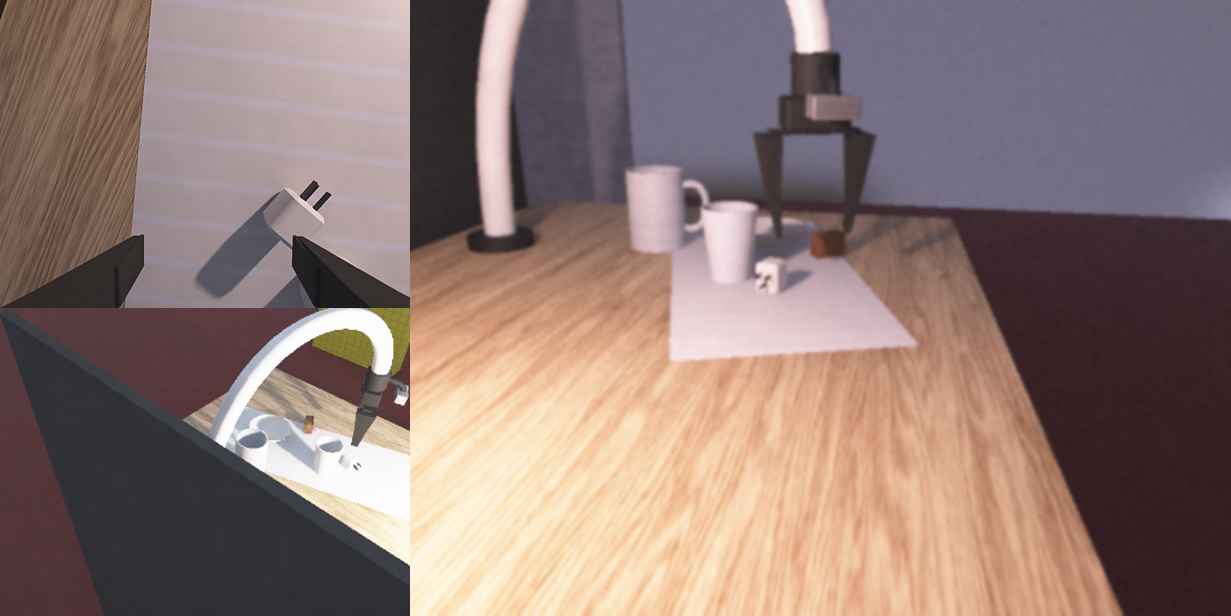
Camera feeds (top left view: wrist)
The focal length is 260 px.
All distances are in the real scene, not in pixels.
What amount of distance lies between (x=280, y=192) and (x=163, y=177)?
3.68 inches

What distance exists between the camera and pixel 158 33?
0.653 ft

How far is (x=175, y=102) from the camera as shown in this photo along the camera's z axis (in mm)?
203

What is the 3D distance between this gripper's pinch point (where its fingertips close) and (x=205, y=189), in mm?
70

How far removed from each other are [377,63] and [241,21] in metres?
0.108

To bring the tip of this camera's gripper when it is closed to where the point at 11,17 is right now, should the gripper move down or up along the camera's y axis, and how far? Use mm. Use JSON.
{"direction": "up", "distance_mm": 155}

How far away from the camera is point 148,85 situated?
204 millimetres

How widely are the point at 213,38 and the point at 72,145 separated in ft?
0.450

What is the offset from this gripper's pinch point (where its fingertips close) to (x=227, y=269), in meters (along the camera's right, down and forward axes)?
(0.011, 0.042, 0.070)

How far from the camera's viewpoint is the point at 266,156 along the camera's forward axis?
0.202m

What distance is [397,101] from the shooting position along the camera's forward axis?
0.624 ft

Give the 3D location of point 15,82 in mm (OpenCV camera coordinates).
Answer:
(-144, -55, 211)

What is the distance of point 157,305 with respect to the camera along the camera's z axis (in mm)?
221

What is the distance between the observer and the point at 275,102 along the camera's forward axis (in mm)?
197

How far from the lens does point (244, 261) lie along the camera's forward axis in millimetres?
212

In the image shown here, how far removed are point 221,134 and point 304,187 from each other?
0.078 metres

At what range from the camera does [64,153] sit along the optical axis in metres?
0.214

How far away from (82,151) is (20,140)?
4.9 centimetres

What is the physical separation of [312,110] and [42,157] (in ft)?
0.704

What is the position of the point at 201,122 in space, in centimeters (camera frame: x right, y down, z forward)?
(-0.2, -2.4, 20.3)

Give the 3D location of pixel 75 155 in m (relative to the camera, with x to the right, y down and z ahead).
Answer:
(-0.101, 0.001, 0.214)
